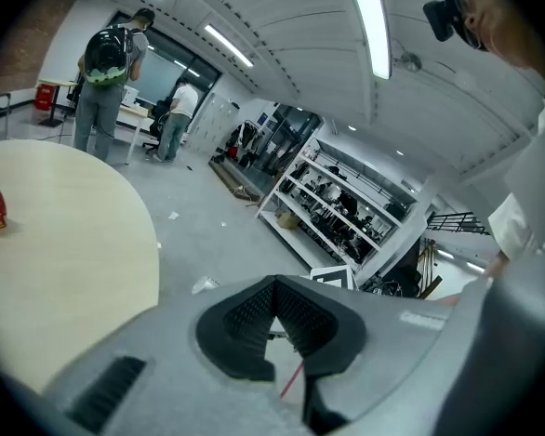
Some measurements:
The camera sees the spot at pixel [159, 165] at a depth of 6.5 ft.
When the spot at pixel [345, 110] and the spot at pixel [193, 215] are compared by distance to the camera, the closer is the spot at pixel [193, 215].
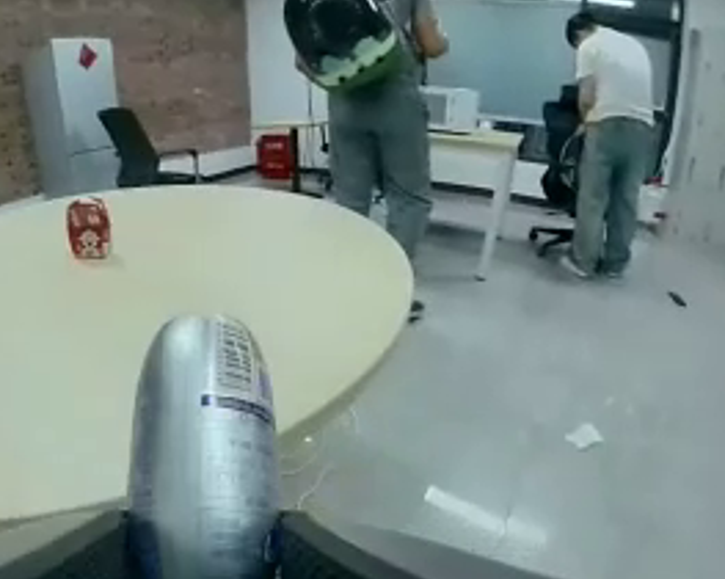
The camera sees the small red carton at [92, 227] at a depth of 1.6 ft.
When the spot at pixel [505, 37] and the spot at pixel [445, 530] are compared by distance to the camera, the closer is the spot at pixel [445, 530].
